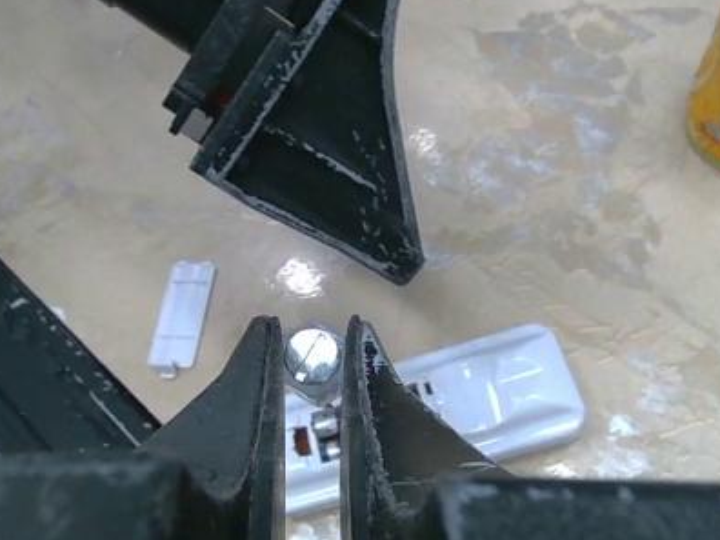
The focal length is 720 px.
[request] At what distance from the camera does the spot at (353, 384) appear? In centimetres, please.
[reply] 10.6
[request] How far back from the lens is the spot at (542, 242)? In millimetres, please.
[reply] 332
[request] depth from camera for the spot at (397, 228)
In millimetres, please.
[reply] 237
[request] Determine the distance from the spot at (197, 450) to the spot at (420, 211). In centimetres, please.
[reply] 28.0
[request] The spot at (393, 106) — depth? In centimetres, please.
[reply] 21.6
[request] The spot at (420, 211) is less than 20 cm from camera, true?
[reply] no
